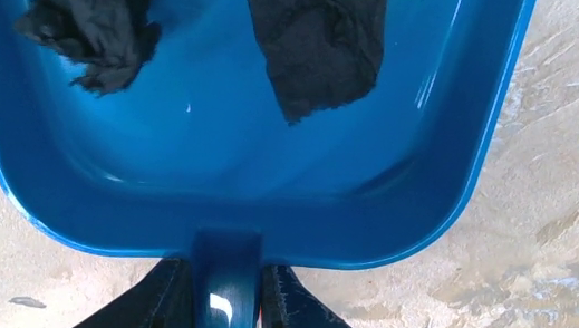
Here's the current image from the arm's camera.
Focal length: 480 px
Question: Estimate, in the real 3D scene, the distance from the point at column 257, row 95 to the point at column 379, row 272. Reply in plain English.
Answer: Straight-line distance, the point at column 257, row 95 to the point at column 379, row 272: 7.5 centimetres.

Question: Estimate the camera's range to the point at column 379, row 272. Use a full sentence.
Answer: The image puts the point at column 379, row 272 at a depth of 16.2 centimetres.

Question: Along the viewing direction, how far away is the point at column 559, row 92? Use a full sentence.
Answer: The scene depth at the point at column 559, row 92 is 12.5 centimetres.

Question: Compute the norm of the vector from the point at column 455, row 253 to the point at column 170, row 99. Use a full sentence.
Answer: A string stretched from the point at column 455, row 253 to the point at column 170, row 99 would measure 10.1 centimetres.

